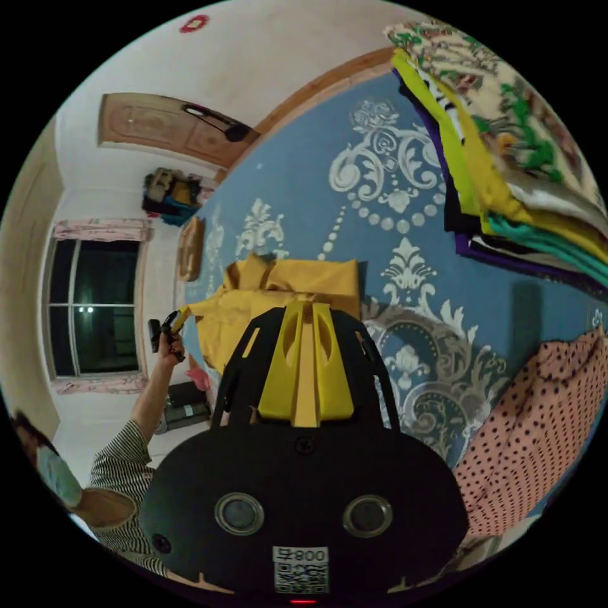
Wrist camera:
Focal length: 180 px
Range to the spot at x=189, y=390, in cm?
Approximately 322.8 cm
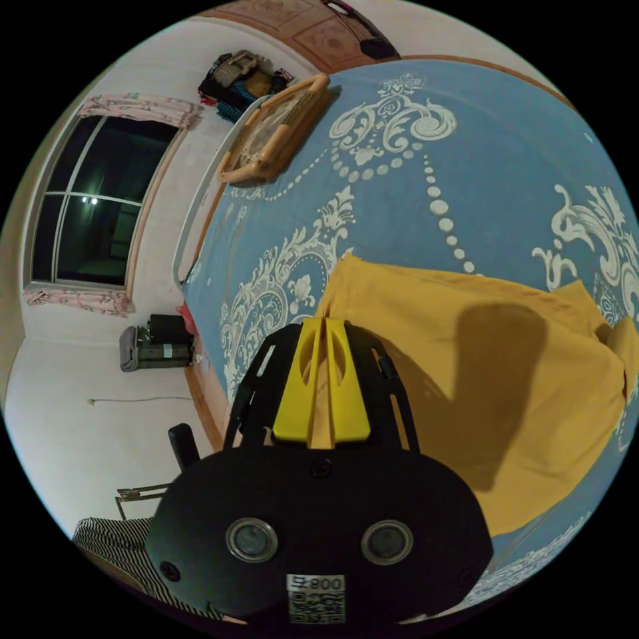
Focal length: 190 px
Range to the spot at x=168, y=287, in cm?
Approximately 271.2 cm
